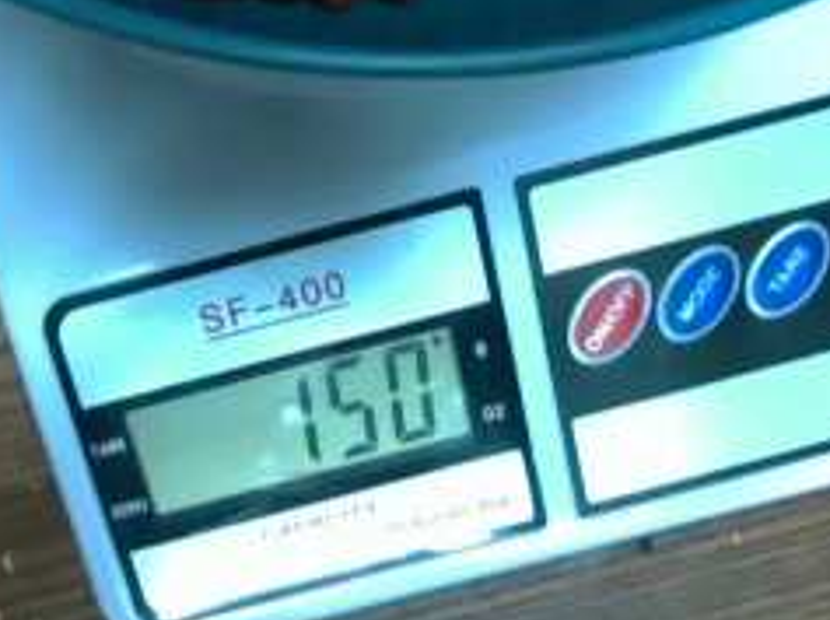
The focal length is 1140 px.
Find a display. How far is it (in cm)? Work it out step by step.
Pixel: (344, 411)
Opposite edges: (140, 462), (459, 381)
Size in the image = √((459 − 140)² + (462 − 381)²) = 329 px
Physical size ≈ 5.2 cm
Depth = focal length × physical size / size in the image = 1140 × 5.2 / 329 = 18.0 cm
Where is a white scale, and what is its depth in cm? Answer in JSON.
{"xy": [453, 327], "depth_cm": 17.6}
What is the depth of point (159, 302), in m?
0.173
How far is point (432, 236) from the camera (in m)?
0.172
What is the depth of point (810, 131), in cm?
17.1
